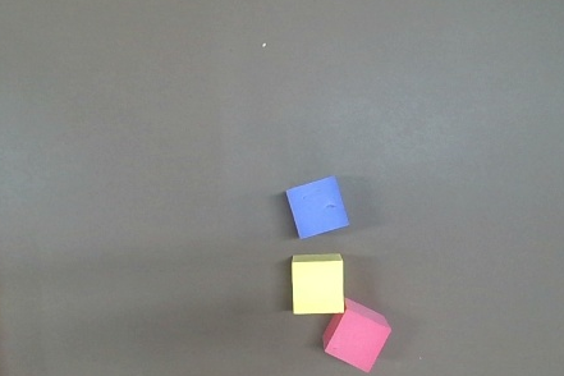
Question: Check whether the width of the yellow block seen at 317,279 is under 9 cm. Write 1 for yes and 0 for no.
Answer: 1

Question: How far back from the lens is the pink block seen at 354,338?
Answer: Maybe 58.7 cm.

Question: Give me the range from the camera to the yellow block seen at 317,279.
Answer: I'd say 58.0 cm.

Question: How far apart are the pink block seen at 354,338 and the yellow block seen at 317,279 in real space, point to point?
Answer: Estimated: 8.4 cm.

